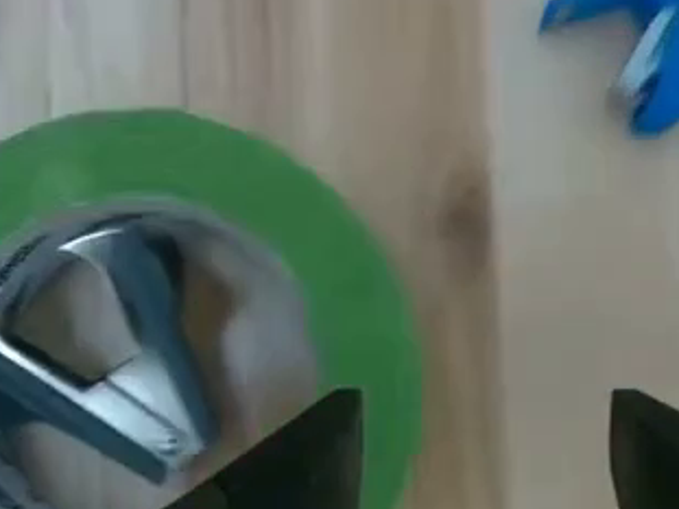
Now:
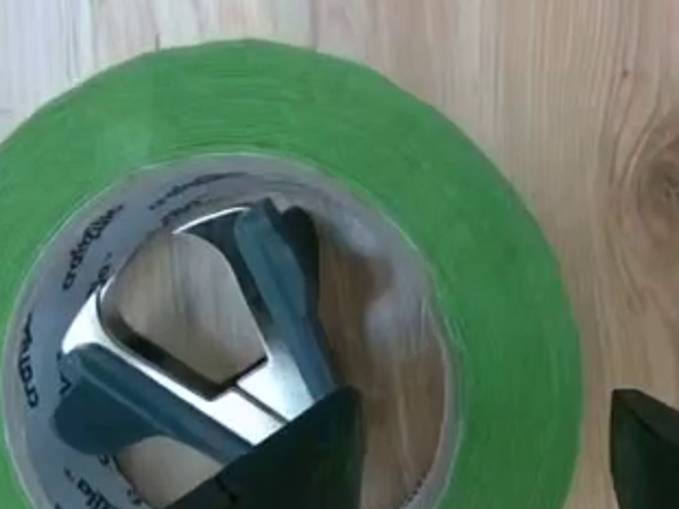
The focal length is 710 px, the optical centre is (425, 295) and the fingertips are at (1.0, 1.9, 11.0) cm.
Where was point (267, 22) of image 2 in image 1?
[146, 88]
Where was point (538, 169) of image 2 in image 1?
[365, 211]
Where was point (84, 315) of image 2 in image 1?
out of view
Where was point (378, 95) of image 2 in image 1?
[260, 153]
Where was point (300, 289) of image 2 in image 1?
[168, 302]
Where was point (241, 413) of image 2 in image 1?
[110, 404]
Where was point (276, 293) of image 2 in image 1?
[146, 297]
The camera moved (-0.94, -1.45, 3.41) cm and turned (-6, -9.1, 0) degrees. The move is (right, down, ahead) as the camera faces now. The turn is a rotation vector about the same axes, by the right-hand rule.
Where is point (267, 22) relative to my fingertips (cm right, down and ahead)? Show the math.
In image 1: (146, 88)
Lens distortion: small
Without the rotation = (146, 88) rotated by (6, 9.1, 0) degrees = (262, 17)
Disparity in x = 262 - 267 = -5 px, too small to triangulate
Depth ≈ 14.4 cm
Right of the camera = (x - centre x) * depth / focal length = (267 - 425) * 14.4 / 710 = -3.2 cm
Down from the camera = (y - centre y) * depth / focal length = (22 - 295) * 14.4 / 710 = -5.5 cm
Offset = (right, down, depth) - fingertips = (-3.2, -5.5, 14.4) - (1.0, 1.9, 11.0) = (-4.2, -7.4, 3.4) cm
Is that point where the fingertips would close? no
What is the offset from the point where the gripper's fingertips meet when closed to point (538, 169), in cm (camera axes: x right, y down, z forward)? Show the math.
In image 1: (365, 211)
Lens distortion: small
Without the rotation = (365, 211) rotated by (6, 9.1, 0) degrees = (478, 134)
Disparity in x = 478 - 538 = -60 px
Pixels from centre = 478 - 425 = 53 px
Depth = (focal length * move right - pixels from centre * move ahead) / disparity = (710 * (-0.94) - 53 * 3.41) / (-60) = (-667.4 - 180.73) / (-60) = -848.13 / (-60) = 14.1 cm
Right of the camera = (x - centre x) * depth / focal length = (538 - 425) * 14.1 / 710 = 2.2 cm
Down from the camera = (y - centre y) * depth / focal length = (169 - 295) * 14.1 / 710 = -2.5 cm
Offset = (right, down, depth) - fingertips = (2.2, -2.5, 14.1) - (1.0, 1.9, 11.0) = (1.2, -4.4, 3.1) cm
Is that point where the fingertips would close? no
